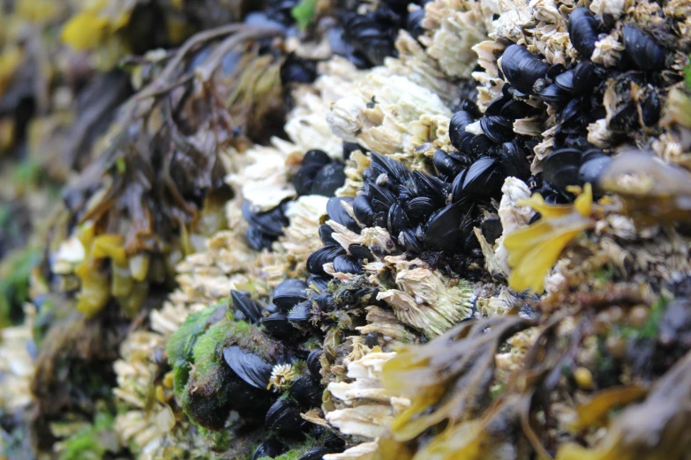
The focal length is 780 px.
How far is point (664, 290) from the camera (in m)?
0.343
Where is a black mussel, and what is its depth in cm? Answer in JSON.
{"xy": [582, 31], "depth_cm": 40.6}
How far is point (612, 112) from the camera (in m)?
0.386
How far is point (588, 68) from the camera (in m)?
0.399
